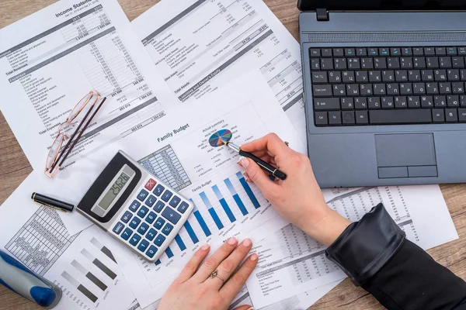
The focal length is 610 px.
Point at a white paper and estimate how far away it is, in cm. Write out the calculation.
Location: (309, 256)
Endpoints: (247, 283), (443, 198)
Size in the image = √((443 - 247)² + (283 - 198)²) = 214 px
Real size ≈ 29.7 cm
Depth = focal length · real size / size in the image = 610 · 29.7 / 214 = 84.7 cm
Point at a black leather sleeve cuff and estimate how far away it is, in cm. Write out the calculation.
Location: (366, 245)
Endpoints: (342, 269), (392, 219)
Size in the image = √((392 - 342)² + (269 - 219)²) = 71 px
Real size ≈ 9.3 cm
Depth = focal length · real size / size in the image = 610 · 9.3 / 71 = 79.9 cm
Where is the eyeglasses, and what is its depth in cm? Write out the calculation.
Location: (73, 128)
Endpoints: (45, 173), (96, 91)
Size in the image = √((96 - 45)² + (173 - 91)²) = 97 px
Real size ≈ 13.6 cm
Depth = focal length · real size / size in the image = 610 · 13.6 / 97 = 85.5 cm
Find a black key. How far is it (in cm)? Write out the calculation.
Location: (399, 117)
Endpoints: (369, 117), (431, 116)
Size in the image = √((431 - 369)² + (117 - 116)²) = 62 px
Real size ≈ 8.5 cm
Depth = focal length · real size / size in the image = 610 · 8.5 / 62 = 83.6 cm
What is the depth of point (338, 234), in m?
0.82
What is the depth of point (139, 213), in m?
0.84
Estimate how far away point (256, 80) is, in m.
0.87
